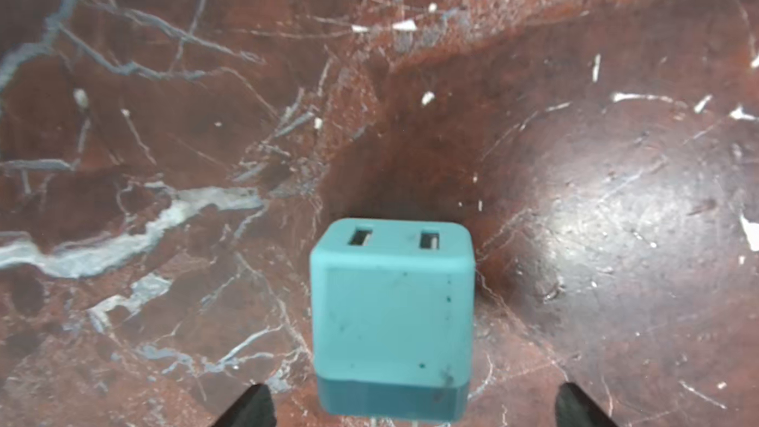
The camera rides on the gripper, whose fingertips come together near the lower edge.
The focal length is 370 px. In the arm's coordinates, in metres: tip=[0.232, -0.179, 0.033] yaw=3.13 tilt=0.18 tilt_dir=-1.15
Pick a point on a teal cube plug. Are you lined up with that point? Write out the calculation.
Teal cube plug: pixel (392, 319)
Spot straight below the gripper: (412, 405)
Offset right in the image ≈ -0.004 m
Offset up in the image ≈ 0.024 m
Image right, in the arm's axes = (cos(yaw), sin(yaw)) = (cos(3.13), sin(3.13)) = (-1.000, 0.012)
Image up, in the arm's axes = (-sin(yaw), cos(yaw)) = (-0.012, -1.000)
Move = offset right × image right + offset up × image up = -0.004 × (-1.000, 0.012) + 0.024 × (-0.012, -1.000) = (0.004, -0.024) m
New position = tip + move = (0.232, -0.179) + (0.004, -0.024) = (0.236, -0.203) m
Length of the move = √(0.004² + (-0.024)²) = 0.024 m
Lined up (within 0.02 m)? 0.024 ≥ 0.02, so no
